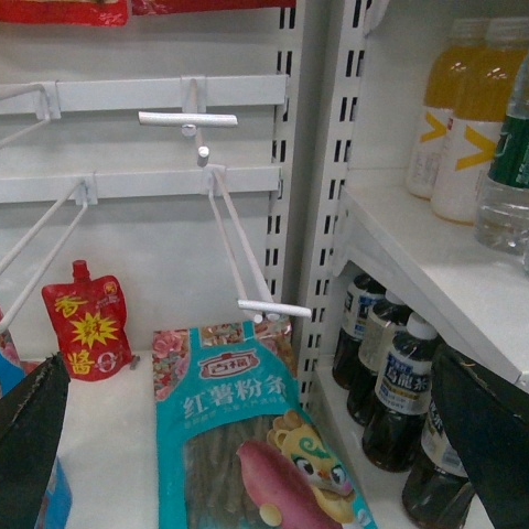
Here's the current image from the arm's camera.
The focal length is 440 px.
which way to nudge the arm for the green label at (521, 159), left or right right
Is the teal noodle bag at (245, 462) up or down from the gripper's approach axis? down
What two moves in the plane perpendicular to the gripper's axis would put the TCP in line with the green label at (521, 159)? right by 25 centimetres / down by 3 centimetres
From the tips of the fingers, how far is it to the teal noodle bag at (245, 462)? 37 centimetres
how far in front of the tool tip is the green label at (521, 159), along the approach 28 centimetres
